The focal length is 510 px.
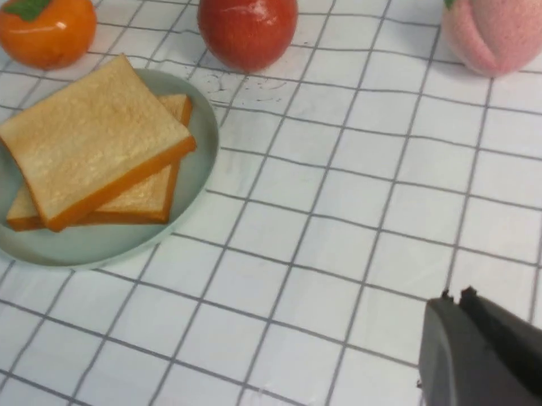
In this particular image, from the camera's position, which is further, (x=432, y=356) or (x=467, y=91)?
(x=467, y=91)

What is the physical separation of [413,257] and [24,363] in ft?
0.838

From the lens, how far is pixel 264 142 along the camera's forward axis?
0.396m

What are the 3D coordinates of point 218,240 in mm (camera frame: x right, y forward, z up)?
(-37, 354, -26)

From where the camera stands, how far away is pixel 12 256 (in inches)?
13.50

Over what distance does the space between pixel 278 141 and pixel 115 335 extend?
7.22 inches

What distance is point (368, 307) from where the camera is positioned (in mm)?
314

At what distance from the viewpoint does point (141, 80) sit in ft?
1.404

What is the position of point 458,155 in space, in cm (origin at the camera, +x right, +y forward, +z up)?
(13.1, 36.6, 3.3)

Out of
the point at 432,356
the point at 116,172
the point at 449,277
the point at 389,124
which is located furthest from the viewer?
the point at 389,124

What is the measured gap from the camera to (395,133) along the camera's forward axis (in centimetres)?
38.4

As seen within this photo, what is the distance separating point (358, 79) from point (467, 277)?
0.185 m

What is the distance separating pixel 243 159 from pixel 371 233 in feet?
0.374

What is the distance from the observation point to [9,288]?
1.158ft

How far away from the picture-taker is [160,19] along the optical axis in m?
0.502

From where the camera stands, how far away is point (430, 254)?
0.328 m

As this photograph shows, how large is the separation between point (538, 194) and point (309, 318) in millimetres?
171

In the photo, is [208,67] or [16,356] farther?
[208,67]

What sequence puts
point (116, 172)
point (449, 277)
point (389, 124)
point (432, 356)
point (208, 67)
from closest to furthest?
point (432, 356) → point (449, 277) → point (116, 172) → point (389, 124) → point (208, 67)

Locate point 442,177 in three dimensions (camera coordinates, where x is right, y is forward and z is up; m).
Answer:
(0.118, 0.357, 0.017)

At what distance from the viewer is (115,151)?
36.2 cm

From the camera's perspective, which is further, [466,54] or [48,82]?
[48,82]

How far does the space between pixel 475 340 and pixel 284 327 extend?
0.750 feet
